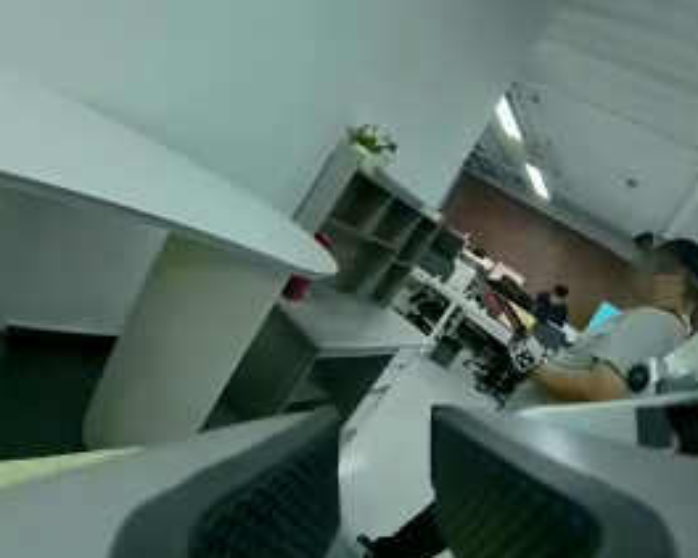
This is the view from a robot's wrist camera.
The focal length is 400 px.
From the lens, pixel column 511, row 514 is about 3.3 inches away.
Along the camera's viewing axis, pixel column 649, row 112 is 90.9 inches out.
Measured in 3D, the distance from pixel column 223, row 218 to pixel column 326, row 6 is 31.0 inches.
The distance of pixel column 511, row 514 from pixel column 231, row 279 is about 29.3 inches.
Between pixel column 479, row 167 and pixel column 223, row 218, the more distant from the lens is pixel column 479, row 167.
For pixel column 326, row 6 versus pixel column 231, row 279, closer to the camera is pixel column 231, row 279.
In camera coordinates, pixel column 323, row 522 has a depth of 4.5 inches.
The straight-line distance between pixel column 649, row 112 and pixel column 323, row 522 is 132.7 inches.
